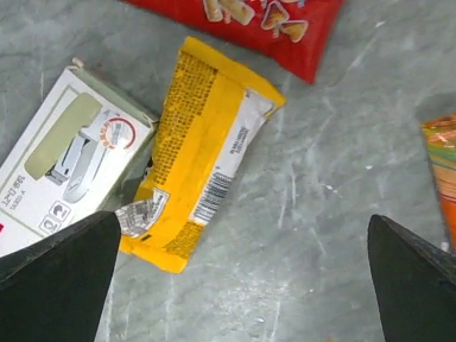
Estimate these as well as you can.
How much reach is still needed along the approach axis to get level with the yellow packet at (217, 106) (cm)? 10.7 cm.
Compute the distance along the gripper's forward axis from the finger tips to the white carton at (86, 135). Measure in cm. 8.4 cm.
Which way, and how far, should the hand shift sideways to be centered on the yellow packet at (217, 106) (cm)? Left: 2.5 cm.
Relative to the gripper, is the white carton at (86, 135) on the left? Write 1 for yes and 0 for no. 1
